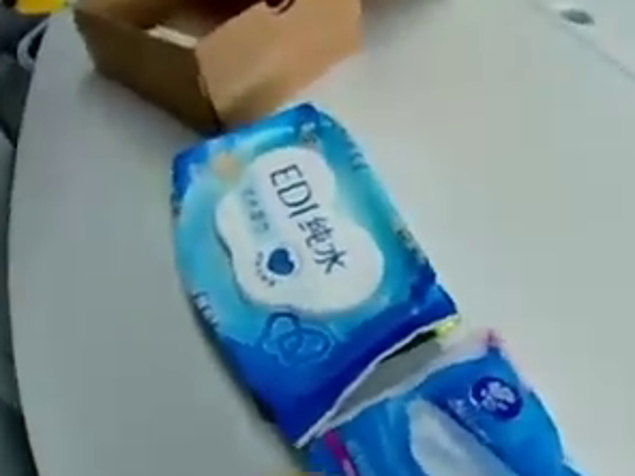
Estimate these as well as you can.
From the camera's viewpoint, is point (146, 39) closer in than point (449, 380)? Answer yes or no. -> no
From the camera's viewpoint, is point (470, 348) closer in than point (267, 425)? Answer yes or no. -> yes
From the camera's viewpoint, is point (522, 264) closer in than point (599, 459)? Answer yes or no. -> no
